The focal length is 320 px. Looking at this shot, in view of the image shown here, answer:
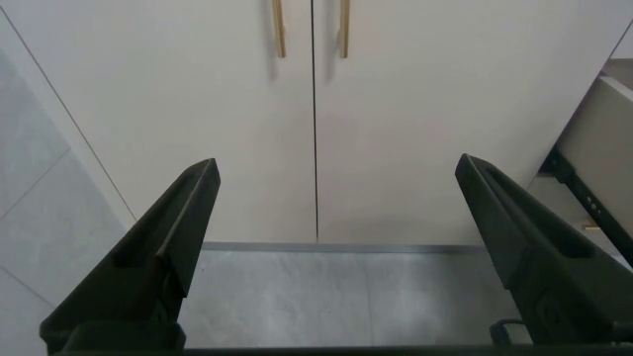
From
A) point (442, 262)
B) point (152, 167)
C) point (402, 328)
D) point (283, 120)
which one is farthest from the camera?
point (442, 262)

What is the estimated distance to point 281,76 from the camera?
0.449 meters

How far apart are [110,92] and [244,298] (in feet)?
1.678

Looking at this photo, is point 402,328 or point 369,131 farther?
point 402,328

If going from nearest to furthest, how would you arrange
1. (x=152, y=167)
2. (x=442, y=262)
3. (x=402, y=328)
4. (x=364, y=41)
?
1. (x=364, y=41)
2. (x=152, y=167)
3. (x=402, y=328)
4. (x=442, y=262)

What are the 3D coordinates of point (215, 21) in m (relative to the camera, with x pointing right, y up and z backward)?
(-0.123, 0.201, -0.399)

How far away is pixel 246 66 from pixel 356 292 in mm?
562

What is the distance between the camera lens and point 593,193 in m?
0.477

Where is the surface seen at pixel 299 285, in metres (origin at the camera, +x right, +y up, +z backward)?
(-0.034, -0.252, -0.771)

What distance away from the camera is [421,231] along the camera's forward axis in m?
0.688

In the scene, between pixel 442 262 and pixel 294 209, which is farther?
pixel 442 262

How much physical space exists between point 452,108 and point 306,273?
0.514m

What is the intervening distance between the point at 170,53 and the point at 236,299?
550mm

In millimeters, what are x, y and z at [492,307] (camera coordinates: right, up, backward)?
(412, -291, -724)

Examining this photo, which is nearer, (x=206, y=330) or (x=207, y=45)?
(x=207, y=45)

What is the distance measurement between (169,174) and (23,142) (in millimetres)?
210

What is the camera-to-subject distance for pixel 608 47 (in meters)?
0.411

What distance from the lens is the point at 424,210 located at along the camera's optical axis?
2.092ft

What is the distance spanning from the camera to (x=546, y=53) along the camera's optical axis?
0.417 metres

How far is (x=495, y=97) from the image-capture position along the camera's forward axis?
0.464 metres

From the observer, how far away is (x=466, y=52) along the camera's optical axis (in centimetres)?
41.9

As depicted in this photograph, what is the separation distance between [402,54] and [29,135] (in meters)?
0.564

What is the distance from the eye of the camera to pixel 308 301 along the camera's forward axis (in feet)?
2.441
